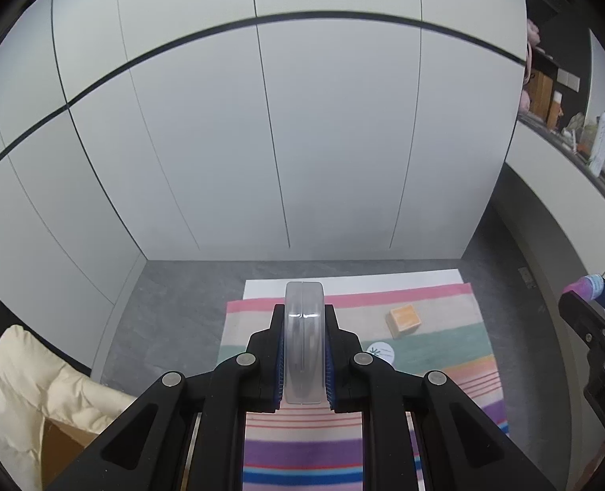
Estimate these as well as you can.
Input: Looking at this photo, what's the depth of the white board at [402, 279]? Tell me briefly.
Output: That's 21.4 in.
Input: is the camera less than 30 in away from the orange box at [404, 321]
Output: Yes.
Input: Judging from the image, how far is point [269, 266] from the cloth at [302, 450]? Tell me briefly.
Output: Roughly 36.4 in in a straight line.
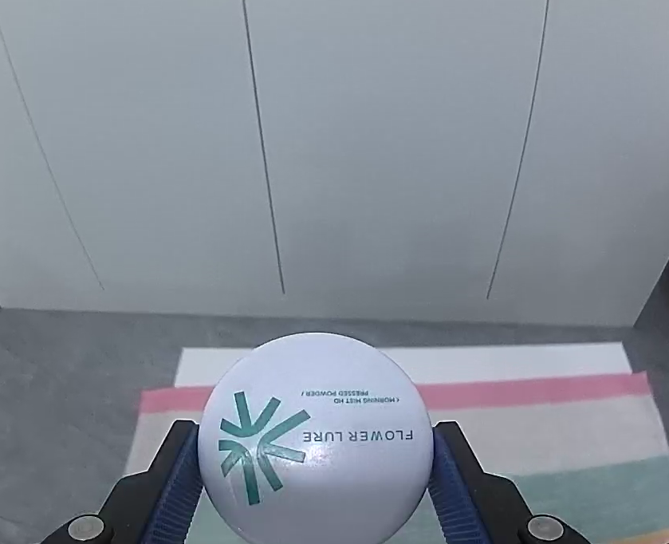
Input: Looking at this photo, what's the depth of the round white compact at [315, 457]? Tell me briefly.
Output: That's 4.1 in.
Input: is the camera less than 69 in away from point [217, 84]
Output: Yes.
Input: Judging from the image, how far is the round white compact at [315, 457] from point [159, 325]? Tell me briefly.
Output: Roughly 45.3 in in a straight line.
